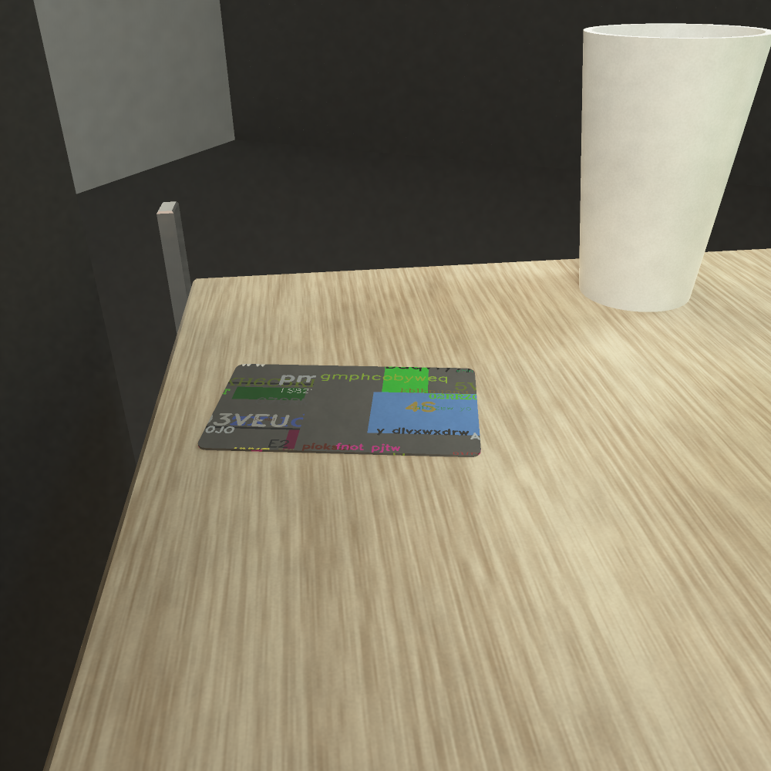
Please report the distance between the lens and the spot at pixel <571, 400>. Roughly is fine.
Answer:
About 25 centimeters
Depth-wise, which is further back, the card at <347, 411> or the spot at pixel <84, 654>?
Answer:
The card at <347, 411>
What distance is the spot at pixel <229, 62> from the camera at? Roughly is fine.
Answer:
About 400 centimeters
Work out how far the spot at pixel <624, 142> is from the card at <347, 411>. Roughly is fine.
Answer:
About 14 centimeters
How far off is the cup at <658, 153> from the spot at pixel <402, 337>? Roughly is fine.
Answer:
About 12 centimeters
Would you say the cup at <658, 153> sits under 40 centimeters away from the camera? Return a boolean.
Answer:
True
